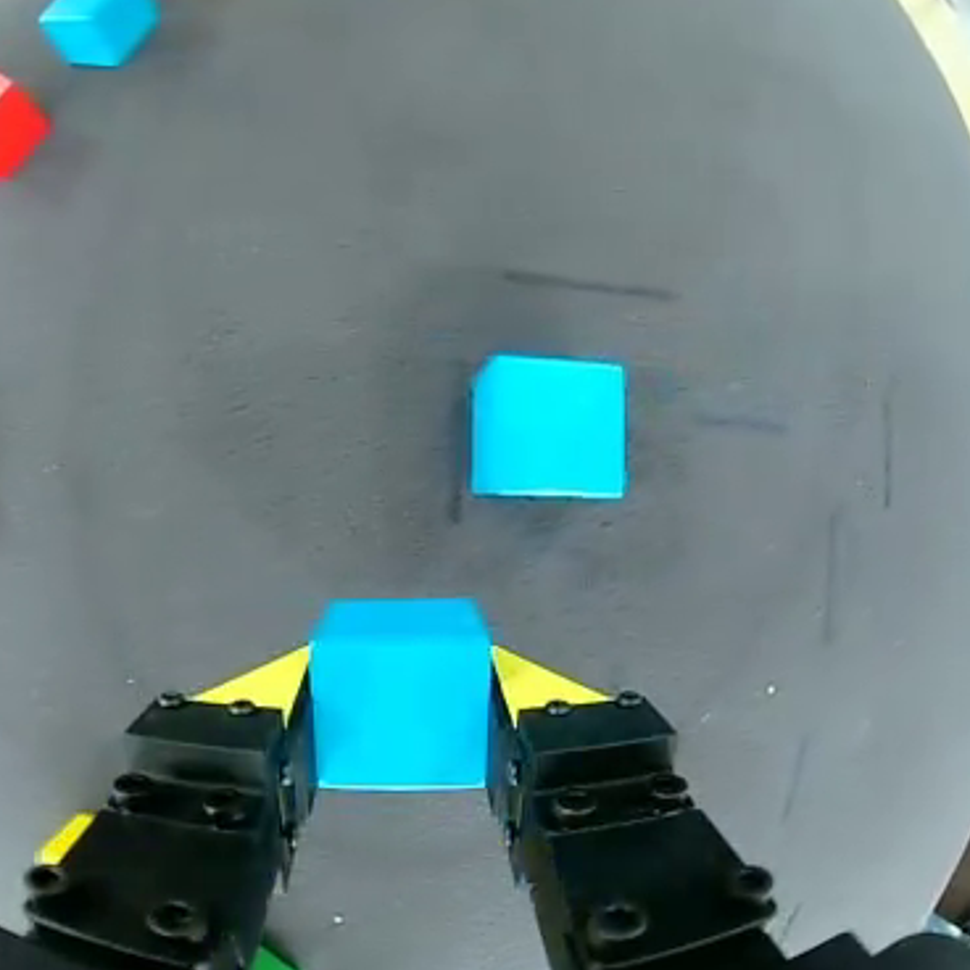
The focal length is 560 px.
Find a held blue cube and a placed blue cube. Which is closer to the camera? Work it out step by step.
Held blue cube: at (399, 723), depth ~ 8.3 cm
Placed blue cube: at (546, 425), depth ~ 11.6 cm
Compare the depths: 8.3 < 11.6
Closer to the camera: held blue cube
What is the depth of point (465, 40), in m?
0.156
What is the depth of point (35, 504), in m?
0.137
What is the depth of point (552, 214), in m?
0.151
